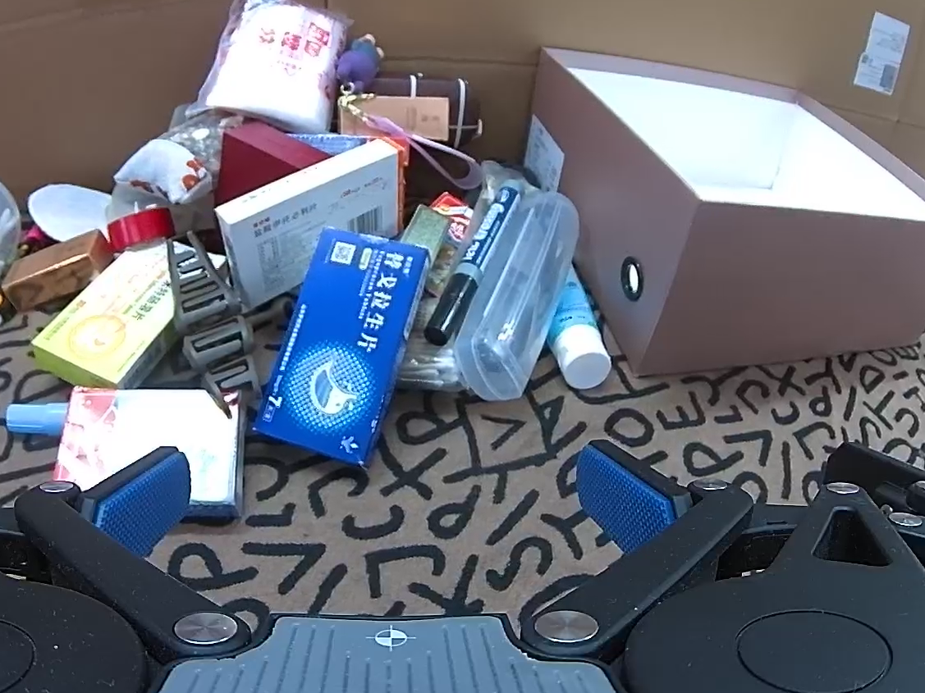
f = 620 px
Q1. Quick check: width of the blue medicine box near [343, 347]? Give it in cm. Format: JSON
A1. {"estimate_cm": 5.8}

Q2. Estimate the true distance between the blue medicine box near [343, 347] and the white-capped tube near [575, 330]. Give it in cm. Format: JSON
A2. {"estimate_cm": 13.7}

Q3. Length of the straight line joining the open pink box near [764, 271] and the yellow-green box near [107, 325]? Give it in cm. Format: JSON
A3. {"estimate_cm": 37.6}

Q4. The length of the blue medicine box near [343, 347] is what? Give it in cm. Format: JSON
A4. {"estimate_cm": 11.1}

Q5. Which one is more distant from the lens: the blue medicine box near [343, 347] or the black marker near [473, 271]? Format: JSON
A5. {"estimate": "black marker"}

